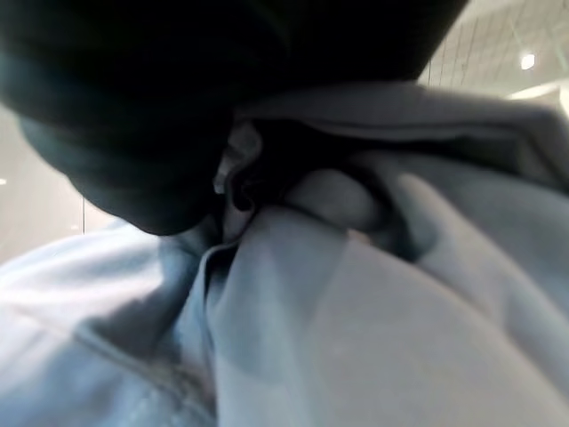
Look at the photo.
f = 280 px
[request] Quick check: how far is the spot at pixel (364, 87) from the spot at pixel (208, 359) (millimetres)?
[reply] Around 107 millimetres
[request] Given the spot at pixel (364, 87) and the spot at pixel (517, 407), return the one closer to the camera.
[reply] The spot at pixel (517, 407)
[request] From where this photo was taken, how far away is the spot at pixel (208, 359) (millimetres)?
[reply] Around 96 millimetres
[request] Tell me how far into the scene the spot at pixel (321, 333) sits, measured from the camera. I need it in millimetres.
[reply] Around 72 millimetres
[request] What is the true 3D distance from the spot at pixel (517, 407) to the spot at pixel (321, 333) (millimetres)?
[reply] Around 45 millimetres
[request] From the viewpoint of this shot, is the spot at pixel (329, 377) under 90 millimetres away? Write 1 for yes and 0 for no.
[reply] 1
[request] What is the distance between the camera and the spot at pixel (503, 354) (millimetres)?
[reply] Around 62 millimetres
